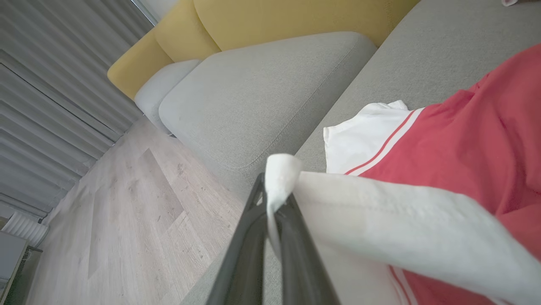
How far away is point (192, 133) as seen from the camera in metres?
0.709

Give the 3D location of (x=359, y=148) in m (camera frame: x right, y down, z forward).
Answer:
(0.120, -0.018, 0.280)

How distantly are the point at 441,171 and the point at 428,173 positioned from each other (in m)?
0.012

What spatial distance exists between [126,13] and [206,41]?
206.9 centimetres

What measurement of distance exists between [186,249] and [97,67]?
2849mm

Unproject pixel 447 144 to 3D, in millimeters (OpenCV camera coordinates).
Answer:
(169, -16, 192)

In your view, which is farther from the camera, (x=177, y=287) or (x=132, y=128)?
(x=132, y=128)

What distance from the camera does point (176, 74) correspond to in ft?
4.893

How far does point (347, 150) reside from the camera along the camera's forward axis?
0.291m

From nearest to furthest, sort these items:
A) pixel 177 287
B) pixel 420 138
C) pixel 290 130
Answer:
1. pixel 420 138
2. pixel 290 130
3. pixel 177 287

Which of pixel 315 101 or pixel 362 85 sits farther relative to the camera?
pixel 315 101

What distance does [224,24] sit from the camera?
1.069 meters

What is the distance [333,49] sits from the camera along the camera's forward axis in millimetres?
547

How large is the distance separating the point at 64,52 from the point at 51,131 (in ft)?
3.101

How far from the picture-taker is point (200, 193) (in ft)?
3.482

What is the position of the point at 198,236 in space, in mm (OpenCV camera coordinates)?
(-310, 324, 887)

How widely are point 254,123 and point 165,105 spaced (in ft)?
2.621

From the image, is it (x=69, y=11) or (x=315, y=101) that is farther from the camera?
(x=69, y=11)

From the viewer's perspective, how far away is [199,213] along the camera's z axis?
970mm

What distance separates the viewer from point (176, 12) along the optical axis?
4.491 feet

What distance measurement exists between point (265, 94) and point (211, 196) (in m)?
0.627

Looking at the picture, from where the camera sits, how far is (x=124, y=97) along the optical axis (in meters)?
2.716

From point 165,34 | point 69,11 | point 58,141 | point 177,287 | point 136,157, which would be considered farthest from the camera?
point 58,141
